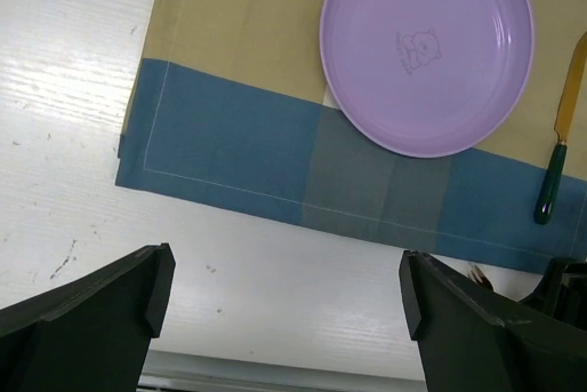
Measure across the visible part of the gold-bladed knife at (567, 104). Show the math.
Actual size ≈ 19.1 cm
Edge pixels: (541, 222), (584, 32)
Size in pixels = √((584 - 541)² + (222 - 32)²) = 195 px
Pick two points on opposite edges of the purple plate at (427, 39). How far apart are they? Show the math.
Actual size ≈ 19.5 cm
Edge pixels: (321, 44), (532, 44)
Size in pixels = 532 - 321 = 211 px
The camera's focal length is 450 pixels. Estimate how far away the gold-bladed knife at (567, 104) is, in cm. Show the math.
Depth = focal length × actual size / size in pixels = 450 × 19.1 / 195 = 44.1 cm
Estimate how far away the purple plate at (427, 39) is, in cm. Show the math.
Depth = focal length × actual size / size in pixels = 450 × 19.5 / 211 = 41.6 cm
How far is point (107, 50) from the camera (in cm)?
36.4
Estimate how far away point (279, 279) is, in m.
0.417
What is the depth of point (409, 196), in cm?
42.7
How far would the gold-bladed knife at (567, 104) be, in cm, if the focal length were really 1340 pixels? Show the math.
Depth = focal length × actual size / size in pixels = 1340 × 19.1 / 195 = 131.3 cm
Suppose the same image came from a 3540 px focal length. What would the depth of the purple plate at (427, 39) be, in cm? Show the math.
Depth = focal length × actual size / size in pixels = 3540 × 19.5 / 211 = 327.2 cm
